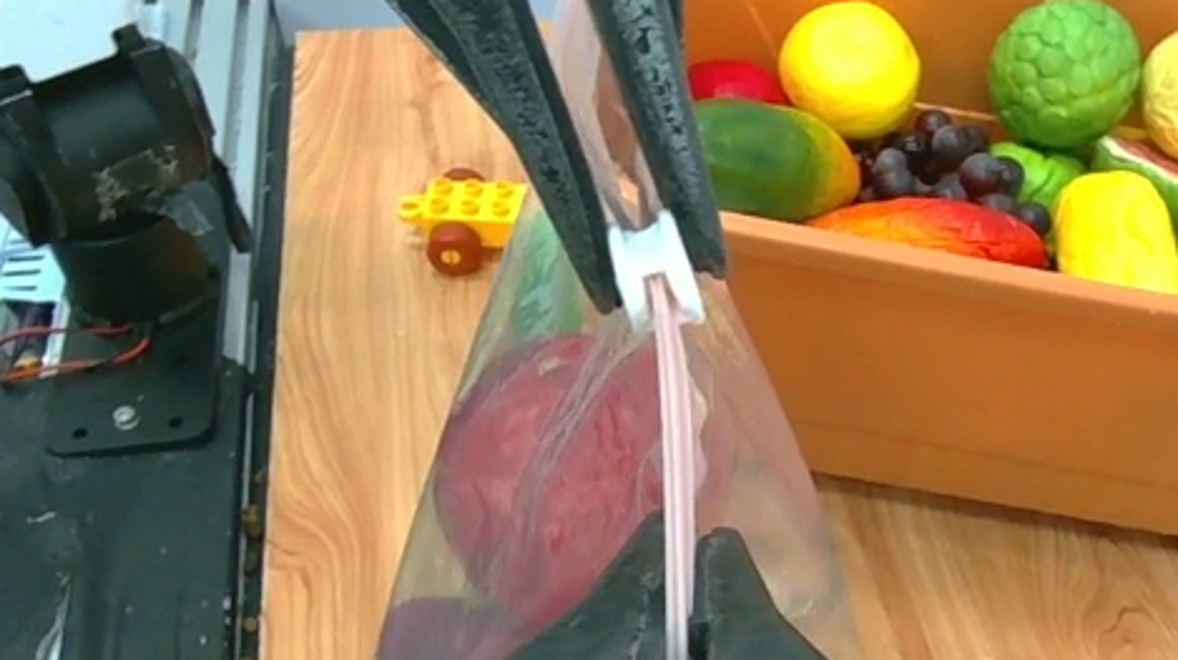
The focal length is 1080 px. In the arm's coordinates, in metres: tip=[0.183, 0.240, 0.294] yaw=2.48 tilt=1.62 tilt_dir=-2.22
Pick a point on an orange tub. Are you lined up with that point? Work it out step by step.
Orange tub: pixel (985, 382)
Going straight down, the gripper lands at: (692, 543)
Gap right in the picture: about 0.120 m
Gap up in the picture: about 0.202 m
Picture right, in the arm's axes = (cos(yaw), sin(yaw)) = (cos(2.48), sin(2.48)) = (-0.789, 0.614)
Picture up, in the arm's axes = (-sin(yaw), cos(yaw)) = (-0.614, -0.789)
Move = gap right * picture right + gap up * picture up = 0.120 * (-0.789, 0.614) + 0.202 * (-0.614, -0.789) = (-0.219, -0.086) m
New position = tip + move = (0.183, 0.240) + (-0.219, -0.086) = (-0.036, 0.154) m
Length of the move = sqrt((-0.219)^2 + (-0.086)^2) = 0.235 m
Lined up (within 0.02 m)? 0.235 >= 0.02, so no
